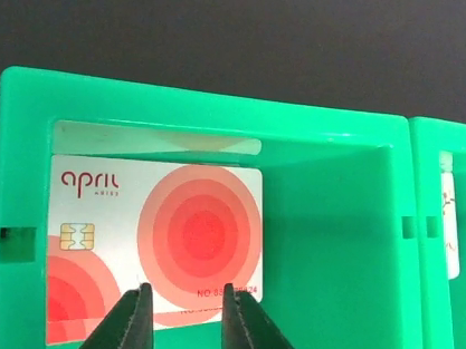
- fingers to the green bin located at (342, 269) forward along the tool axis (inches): 1.8
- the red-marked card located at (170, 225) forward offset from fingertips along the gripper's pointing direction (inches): 2.5
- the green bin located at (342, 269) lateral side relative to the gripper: right
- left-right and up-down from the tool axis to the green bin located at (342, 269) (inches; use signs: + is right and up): 2.0, -1.0
